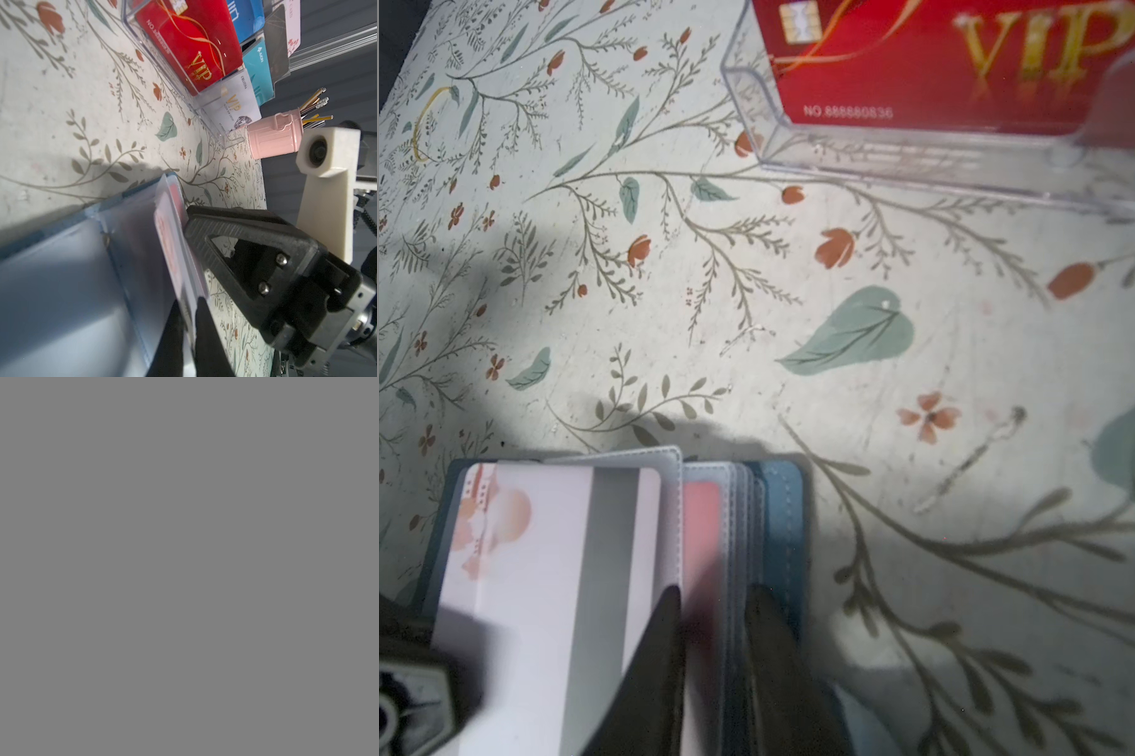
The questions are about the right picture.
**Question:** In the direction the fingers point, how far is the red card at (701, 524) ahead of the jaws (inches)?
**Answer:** 0.4 inches

